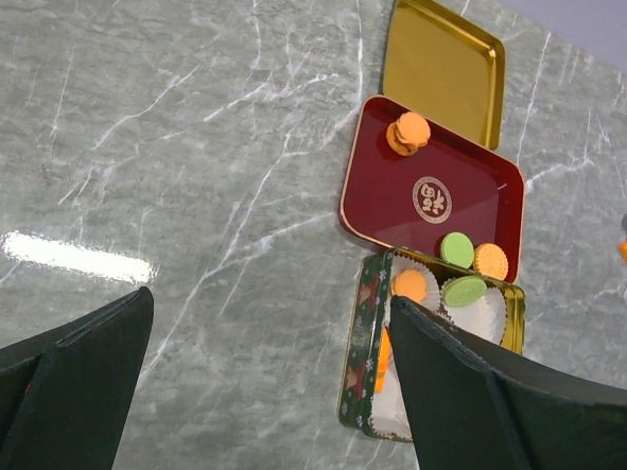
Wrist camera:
For alignment with the gripper, which side of the frame should the orange cookie at [491, 263] be shifted toward? -> left
Give the horizontal direction the green cookie at [463, 292] has to move in to be centred in the image. -> left
To reach the orange cookie at [491, 263], does the red tray at [389, 208] need to go left or right, judging by the image? -> right
Image-space vertical direction of the red tray at [389, 208] relative to the green cookie at [463, 292]: up or down? -> up
